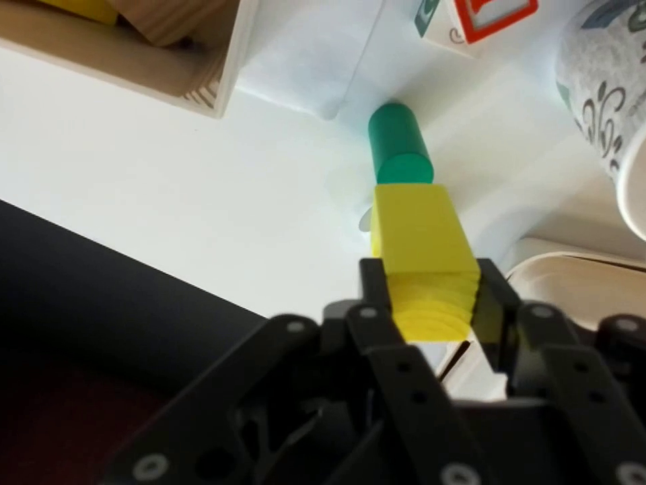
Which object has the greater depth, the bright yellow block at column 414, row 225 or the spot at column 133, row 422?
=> The spot at column 133, row 422, I'd say.
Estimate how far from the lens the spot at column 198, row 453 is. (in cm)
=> 8.2 centimeters or so.
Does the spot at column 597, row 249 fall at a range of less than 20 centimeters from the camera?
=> no
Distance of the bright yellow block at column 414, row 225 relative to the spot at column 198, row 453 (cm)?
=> Approximately 11.4 centimeters.
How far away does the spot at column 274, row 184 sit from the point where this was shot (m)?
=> The spot at column 274, row 184 sits about 0.315 meters away.
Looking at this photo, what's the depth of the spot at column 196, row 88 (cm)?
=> Approximately 21.3 centimeters.
